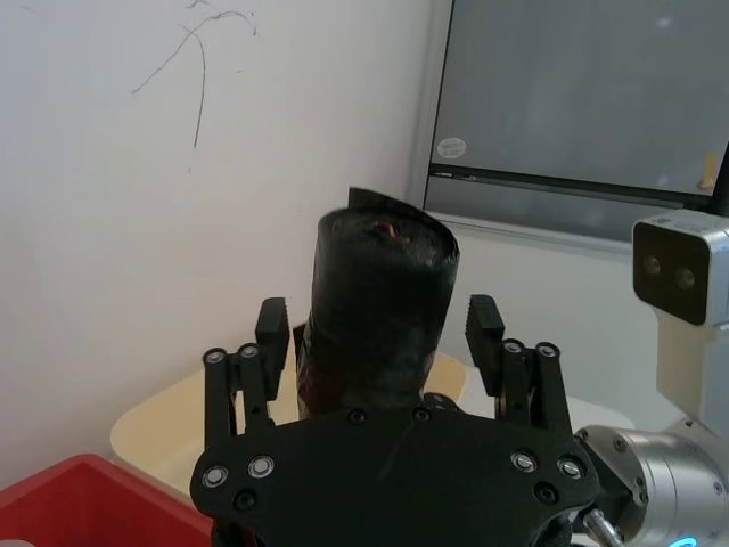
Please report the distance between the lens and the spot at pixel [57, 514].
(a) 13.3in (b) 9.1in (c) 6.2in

a

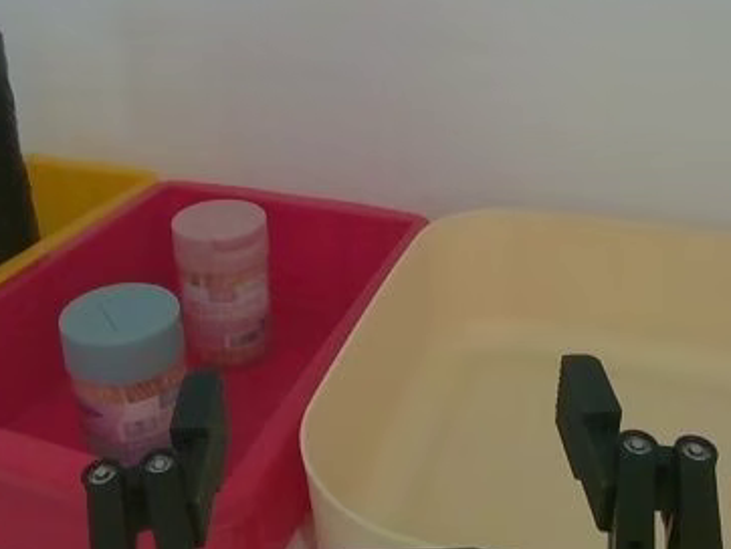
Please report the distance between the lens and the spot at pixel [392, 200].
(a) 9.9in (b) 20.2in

b

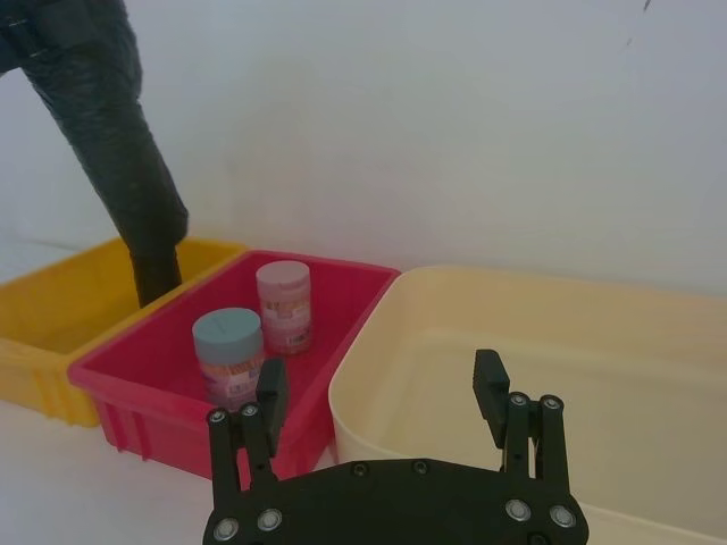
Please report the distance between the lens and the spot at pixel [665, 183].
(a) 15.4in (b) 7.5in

a

